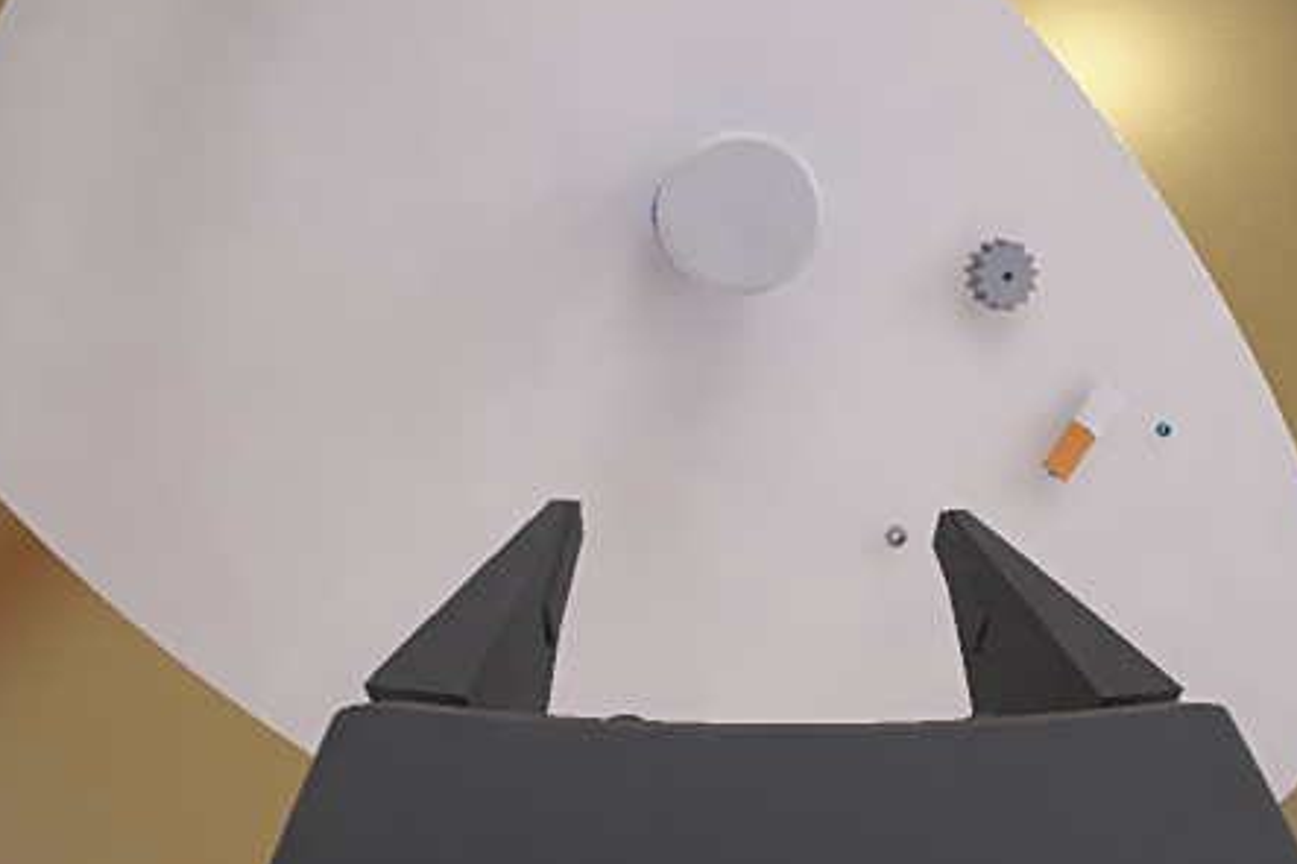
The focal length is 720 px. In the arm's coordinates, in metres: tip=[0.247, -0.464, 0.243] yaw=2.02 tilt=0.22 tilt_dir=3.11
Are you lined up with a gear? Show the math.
Gear: at (1002, 273)
Going straight down, the gripper lands at: (679, 312)
Gap right in the picture ≈ 0.186 m
Gap up in the picture ≈ 0.034 m
Picture right, in the arm's axes = (cos(yaw), sin(yaw)) = (cos(2.02), sin(2.02)) = (-0.434, 0.901)
Picture up, in the arm's axes = (-sin(yaw), cos(yaw)) = (-0.901, -0.434)
Move = gap right × picture right + gap up × picture up = 0.186 × (-0.434, 0.901) + 0.034 × (-0.901, -0.434) = (-0.111, 0.153) m
New position = tip + move = (0.247, -0.464) + (-0.111, 0.153) = (0.136, -0.311) m
Distance to move = √((-0.111)² + 0.153²) = 0.189 m
Lined up (within 0.02 m)? 0.189 ≥ 0.02, so no
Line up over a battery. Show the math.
Battery: at (1081, 432)
Going straight down, the gripper lands at: (679, 312)
Gap right in the picture ≈ 0.259 m
Gap up in the picture ≈ -0.062 m
Picture right, in the arm's axes = (cos(yaw), sin(yaw)) = (cos(2.02), sin(2.02)) = (-0.434, 0.901)
Picture up, in the arm's axes = (-sin(yaw), cos(yaw)) = (-0.901, -0.434)
Move = gap right × picture right + gap up × picture up = 0.259 × (-0.434, 0.901) + (-0.062) × (-0.901, -0.434) = (-0.057, 0.260) m
New position = tip + move = (0.247, -0.464) + (-0.057, 0.260) = (0.190, -0.204) m
Distance to move = √((-0.057)² + 0.260²) = 0.266 m
Lined up to begin with (within 0.02 m)? 0.266 ≥ 0.02, so no
